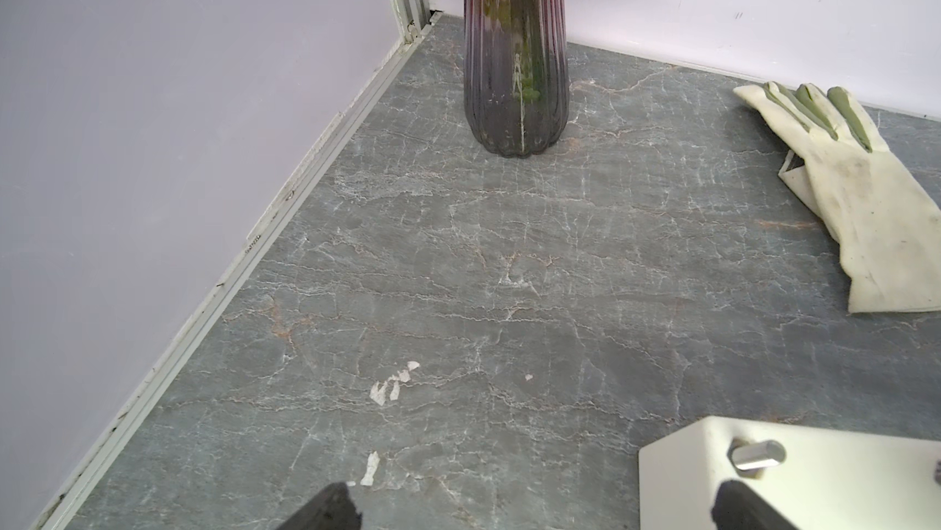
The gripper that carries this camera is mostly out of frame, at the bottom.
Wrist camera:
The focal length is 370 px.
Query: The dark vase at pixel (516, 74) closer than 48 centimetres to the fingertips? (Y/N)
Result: Y.
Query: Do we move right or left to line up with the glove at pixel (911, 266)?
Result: right
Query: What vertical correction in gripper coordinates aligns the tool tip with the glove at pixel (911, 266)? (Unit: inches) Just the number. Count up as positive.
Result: -1.2
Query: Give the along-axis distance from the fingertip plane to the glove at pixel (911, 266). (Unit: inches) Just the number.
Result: 8.7
